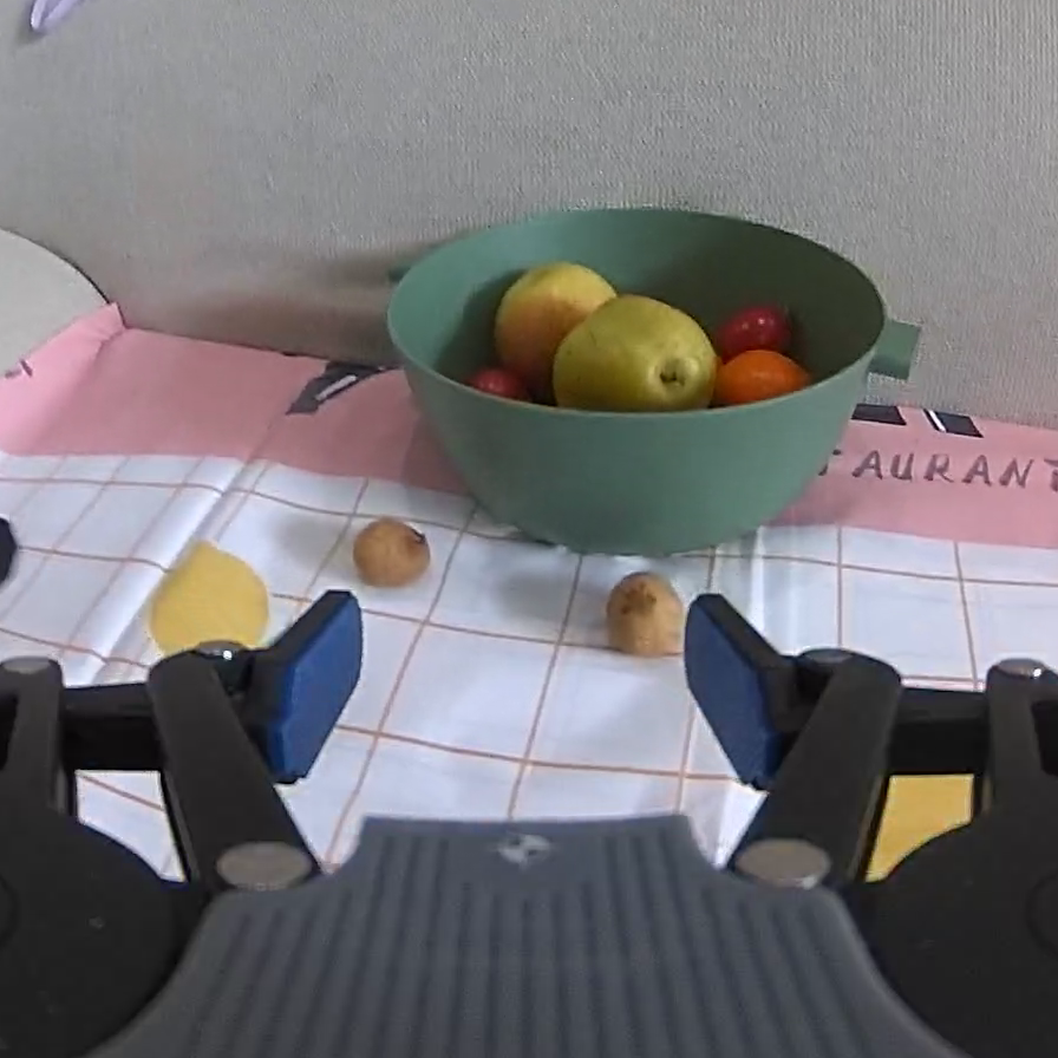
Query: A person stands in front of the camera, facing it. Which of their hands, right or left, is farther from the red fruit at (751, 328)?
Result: right
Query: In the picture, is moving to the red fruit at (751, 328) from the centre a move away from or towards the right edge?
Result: towards
